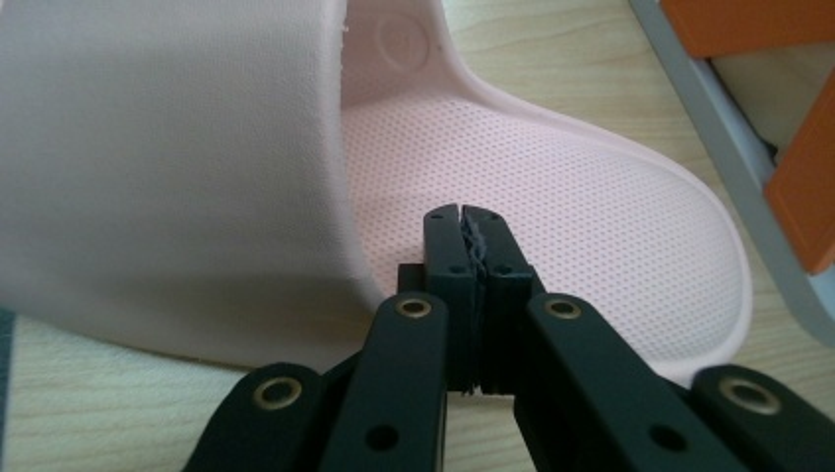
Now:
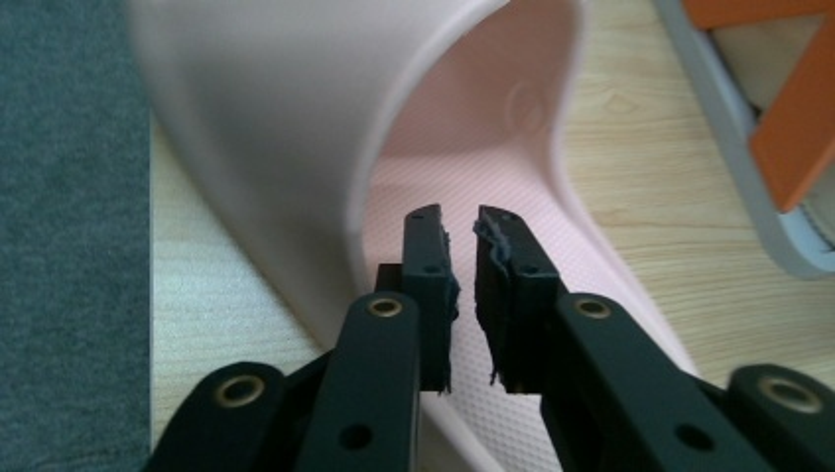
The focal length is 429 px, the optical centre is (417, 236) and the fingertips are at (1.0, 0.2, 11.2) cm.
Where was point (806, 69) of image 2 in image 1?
[830, 106]
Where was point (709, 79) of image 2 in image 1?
[712, 114]
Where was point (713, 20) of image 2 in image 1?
[713, 48]
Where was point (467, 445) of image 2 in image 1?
out of view
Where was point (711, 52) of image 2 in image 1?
[712, 81]
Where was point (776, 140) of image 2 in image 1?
[798, 189]
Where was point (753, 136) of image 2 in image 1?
[768, 181]
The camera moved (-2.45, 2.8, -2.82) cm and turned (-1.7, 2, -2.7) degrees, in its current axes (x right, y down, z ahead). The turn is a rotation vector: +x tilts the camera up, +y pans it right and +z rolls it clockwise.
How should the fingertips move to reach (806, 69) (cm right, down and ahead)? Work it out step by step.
Same point in image 1: (830, 106)
Lens distortion: small
Corrected for the turn = (830, 106) rotated by (1.7, -2, 2.7) degrees = (811, 115)
Shift in y = 115 - 69 = 46 px
Pixels from centre = 115 - 236 = -121 px
Depth = (focal length * move down - pixels from centre * move ahead) / shift = (429 * 2.8 - (-121) * (-2.82)) / 46 = (1201.2 - 341.22) / 46 = 859.98 / 46 = 18.7 cm
Right of the camera = (x - centre x) * depth / focal length = (806 - 417) * 18.7 / 429 = 17.0 cm
Down from the camera = (y - centre y) * depth / focal length = (69 - 236) * 18.7 / 429 = -7.3 cm
From the fingertips = (right, down, depth) - fingertips = (17.0, -7.3, 18.7) - (1.0, 0.2, 11.2) = (16.0, -7.5, 7.5) cm
Between the fingers? no
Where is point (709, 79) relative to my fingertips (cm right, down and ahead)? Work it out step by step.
Same point in image 1: (712, 114)
Lens distortion: small
Corrected for the turn = (712, 114) rotated by (1.7, -2, 2.7) degrees = (698, 117)
Shift in y = 117 - 79 = 38 px
Pixels from centre = 117 - 236 = -119 px
Depth = (focal length * move down - pixels from centre * move ahead) / shift = (429 * 2.8 - (-119) * (-2.82)) / 38 = (1201.2 - 335.58) / 38 = 865.62 / 38 = 22.8 cm
Right of the camera ≈ 15.8 cm
Down from the camera ≈ -8.4 cm
From the fingertips = (right, down, depth) - fingertips = (15.8, -8.4, 22.8) - (1.0, 0.2, 11.2) = (14.8, -8.6, 11.6) cm
Between the fingers? no
